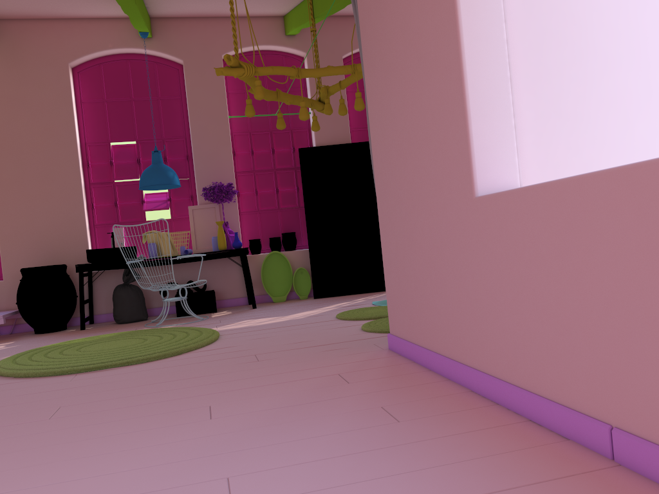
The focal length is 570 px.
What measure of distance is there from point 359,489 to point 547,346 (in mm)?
892

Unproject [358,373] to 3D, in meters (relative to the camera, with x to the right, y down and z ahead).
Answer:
(0.17, 0.71, 3.36)

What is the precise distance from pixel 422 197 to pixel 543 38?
98cm

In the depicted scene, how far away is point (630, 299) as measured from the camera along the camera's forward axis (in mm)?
1700

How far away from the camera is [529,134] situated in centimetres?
272

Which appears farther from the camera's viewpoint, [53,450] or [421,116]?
[421,116]

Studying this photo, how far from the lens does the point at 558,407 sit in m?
2.09

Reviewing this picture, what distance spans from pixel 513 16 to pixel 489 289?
131 cm

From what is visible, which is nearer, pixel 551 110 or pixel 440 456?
pixel 440 456

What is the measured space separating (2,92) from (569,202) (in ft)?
25.6

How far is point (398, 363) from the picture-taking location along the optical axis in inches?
138

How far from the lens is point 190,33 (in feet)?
26.4

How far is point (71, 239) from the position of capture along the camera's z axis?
7.69m

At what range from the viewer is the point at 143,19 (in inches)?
244

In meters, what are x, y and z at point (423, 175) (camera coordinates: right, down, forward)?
(0.51, -0.43, 3.11)

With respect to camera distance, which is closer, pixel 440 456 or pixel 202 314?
pixel 440 456

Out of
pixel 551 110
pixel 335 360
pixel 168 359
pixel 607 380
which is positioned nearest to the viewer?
pixel 607 380

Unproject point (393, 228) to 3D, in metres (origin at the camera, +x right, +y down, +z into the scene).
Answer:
(0.41, -0.16, 3.67)

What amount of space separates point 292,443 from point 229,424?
0.47 metres

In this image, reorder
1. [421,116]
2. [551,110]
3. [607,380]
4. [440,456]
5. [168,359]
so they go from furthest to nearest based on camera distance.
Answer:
[168,359], [421,116], [551,110], [440,456], [607,380]

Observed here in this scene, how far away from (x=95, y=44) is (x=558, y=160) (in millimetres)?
7016

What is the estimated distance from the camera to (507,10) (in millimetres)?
2695

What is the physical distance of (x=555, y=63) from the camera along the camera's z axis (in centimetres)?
275
